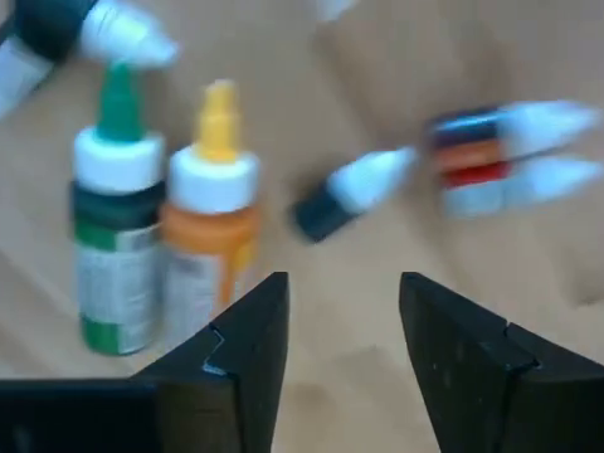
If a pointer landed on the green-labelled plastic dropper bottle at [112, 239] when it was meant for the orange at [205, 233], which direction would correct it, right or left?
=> right
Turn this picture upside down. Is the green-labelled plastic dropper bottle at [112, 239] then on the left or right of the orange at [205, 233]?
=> right
